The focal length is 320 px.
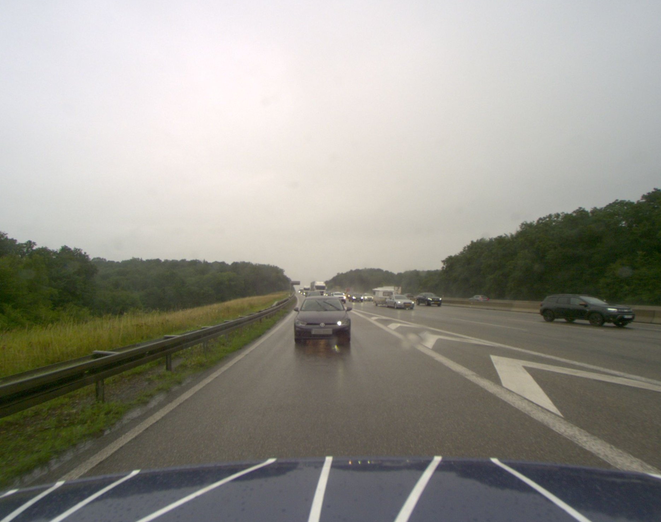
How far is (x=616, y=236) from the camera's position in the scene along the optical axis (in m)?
72.7

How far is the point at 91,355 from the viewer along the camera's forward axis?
8432mm

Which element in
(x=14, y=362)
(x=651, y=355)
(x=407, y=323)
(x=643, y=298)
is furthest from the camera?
(x=643, y=298)

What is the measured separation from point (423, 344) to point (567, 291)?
89.8 m

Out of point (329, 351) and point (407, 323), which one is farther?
point (407, 323)

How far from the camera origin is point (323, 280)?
248 feet

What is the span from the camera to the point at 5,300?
1517 inches

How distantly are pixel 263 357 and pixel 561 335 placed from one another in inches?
448

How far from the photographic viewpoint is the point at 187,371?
6.71m

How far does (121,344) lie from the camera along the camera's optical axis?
961cm

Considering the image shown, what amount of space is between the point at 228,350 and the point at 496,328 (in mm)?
11817

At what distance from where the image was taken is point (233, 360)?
785cm

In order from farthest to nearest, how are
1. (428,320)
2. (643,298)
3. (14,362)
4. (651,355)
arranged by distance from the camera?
(643,298) → (428,320) → (651,355) → (14,362)

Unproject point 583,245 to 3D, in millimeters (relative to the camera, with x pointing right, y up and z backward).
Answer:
(59344, 3270, -76714)

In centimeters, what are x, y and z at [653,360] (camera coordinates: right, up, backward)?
(809, -250, -786)

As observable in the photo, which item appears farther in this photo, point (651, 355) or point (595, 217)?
point (595, 217)

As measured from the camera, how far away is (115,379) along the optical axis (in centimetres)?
425

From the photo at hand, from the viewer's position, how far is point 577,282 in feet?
251

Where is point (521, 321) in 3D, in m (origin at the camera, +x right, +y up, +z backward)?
(11.40, -3.66, -18.96)

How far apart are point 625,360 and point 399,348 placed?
214 inches

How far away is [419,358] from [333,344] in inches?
124

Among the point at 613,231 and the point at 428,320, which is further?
the point at 613,231

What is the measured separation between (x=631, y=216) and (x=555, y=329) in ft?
257
